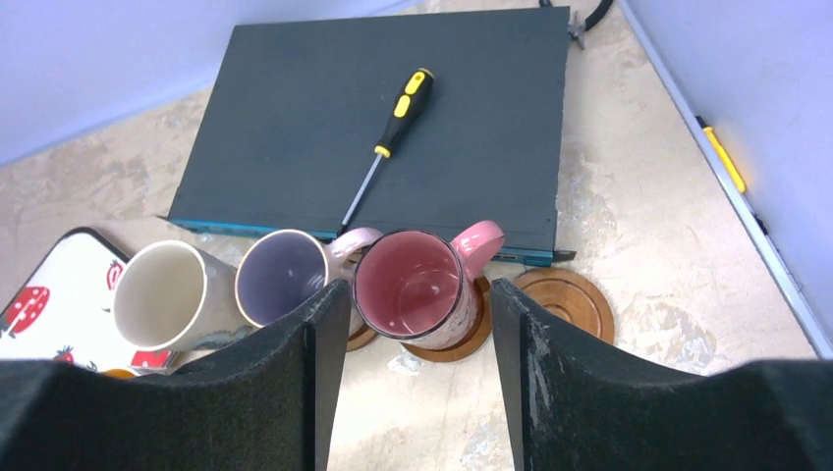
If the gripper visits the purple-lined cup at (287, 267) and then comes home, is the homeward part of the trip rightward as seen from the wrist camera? yes
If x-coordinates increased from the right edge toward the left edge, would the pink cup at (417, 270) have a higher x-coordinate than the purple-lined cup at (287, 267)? no
